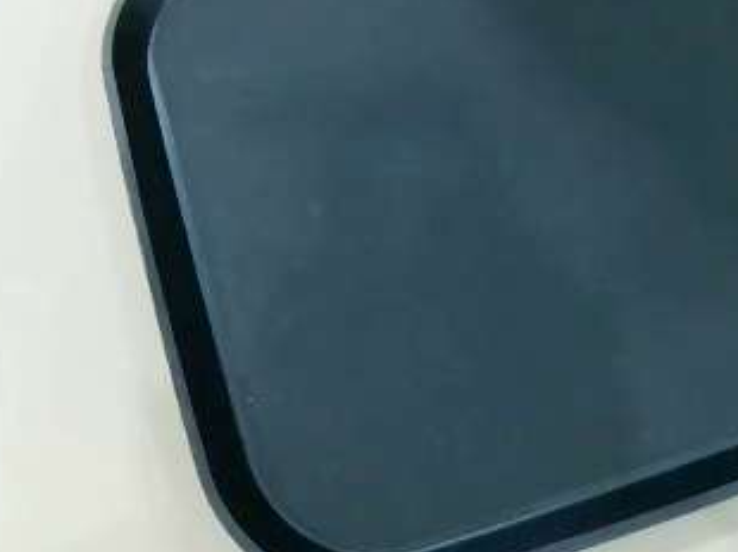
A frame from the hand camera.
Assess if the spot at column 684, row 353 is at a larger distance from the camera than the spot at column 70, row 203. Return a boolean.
false
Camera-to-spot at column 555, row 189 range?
about 0.283 metres
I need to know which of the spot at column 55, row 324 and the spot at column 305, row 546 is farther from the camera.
the spot at column 55, row 324
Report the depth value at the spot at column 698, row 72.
about 0.289 metres
